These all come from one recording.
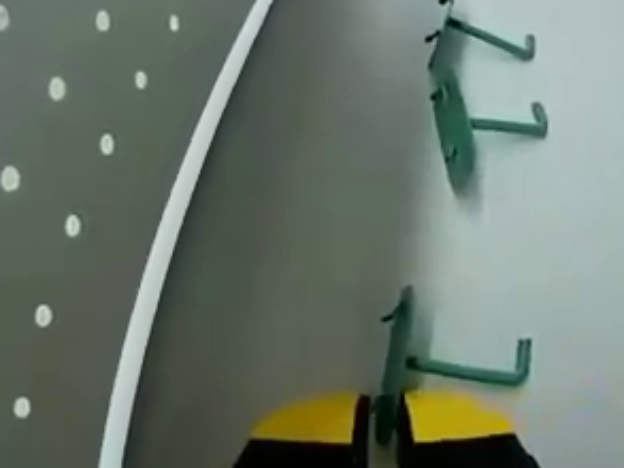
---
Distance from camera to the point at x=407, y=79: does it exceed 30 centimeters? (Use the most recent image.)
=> no
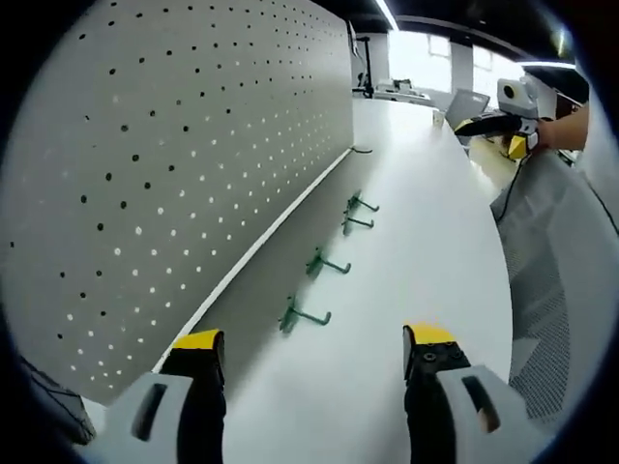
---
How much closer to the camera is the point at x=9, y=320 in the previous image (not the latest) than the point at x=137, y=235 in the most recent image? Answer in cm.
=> 2.9 centimeters
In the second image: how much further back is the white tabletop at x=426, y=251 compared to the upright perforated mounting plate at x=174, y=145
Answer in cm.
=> 10.8 centimeters
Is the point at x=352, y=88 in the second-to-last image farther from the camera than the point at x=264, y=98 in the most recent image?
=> no
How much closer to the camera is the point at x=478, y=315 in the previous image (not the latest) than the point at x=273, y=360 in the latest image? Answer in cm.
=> 3.5 centimeters
